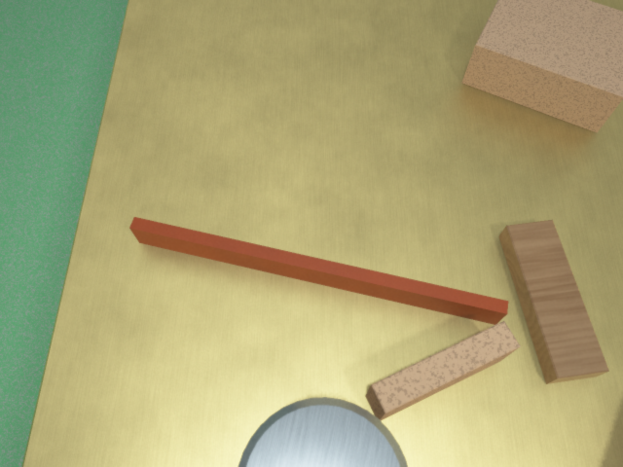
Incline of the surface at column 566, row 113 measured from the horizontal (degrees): 90
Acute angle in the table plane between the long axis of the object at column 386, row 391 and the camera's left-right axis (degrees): 25
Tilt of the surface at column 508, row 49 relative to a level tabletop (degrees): 1
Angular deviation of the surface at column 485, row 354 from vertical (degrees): 90
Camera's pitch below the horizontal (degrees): 64
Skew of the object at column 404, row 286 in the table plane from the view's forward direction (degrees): 76
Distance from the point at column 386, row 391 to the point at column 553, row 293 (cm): 13
